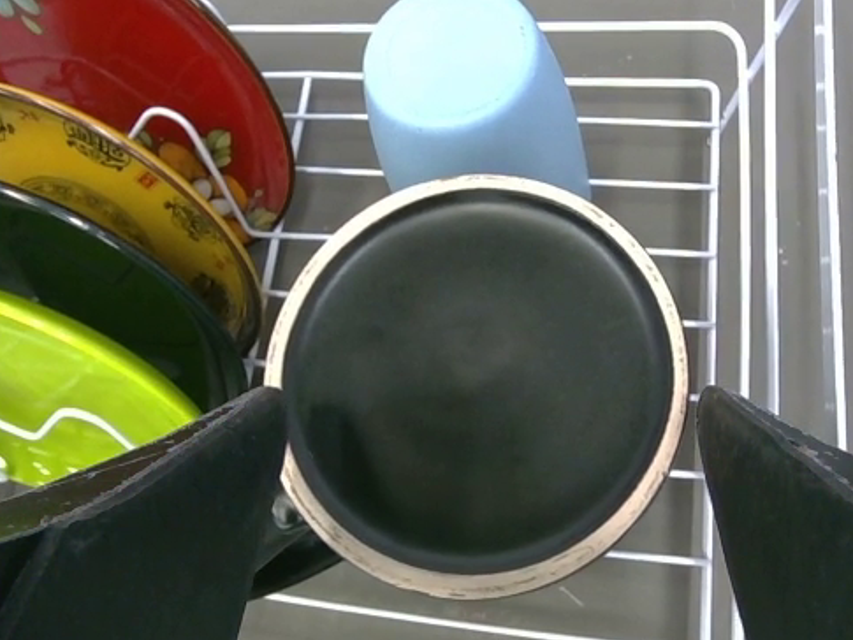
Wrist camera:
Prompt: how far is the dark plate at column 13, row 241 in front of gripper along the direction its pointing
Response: Estimated 8.0 centimetres.

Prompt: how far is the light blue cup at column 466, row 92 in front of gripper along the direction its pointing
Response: Estimated 9.0 centimetres.

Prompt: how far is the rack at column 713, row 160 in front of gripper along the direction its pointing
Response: Estimated 16.9 centimetres.

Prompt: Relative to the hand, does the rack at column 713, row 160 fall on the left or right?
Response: Pretty sure it's right.

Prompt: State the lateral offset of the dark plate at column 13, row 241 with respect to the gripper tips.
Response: Something like 15.8 centimetres to the left.

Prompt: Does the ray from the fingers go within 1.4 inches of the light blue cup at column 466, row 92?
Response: Yes

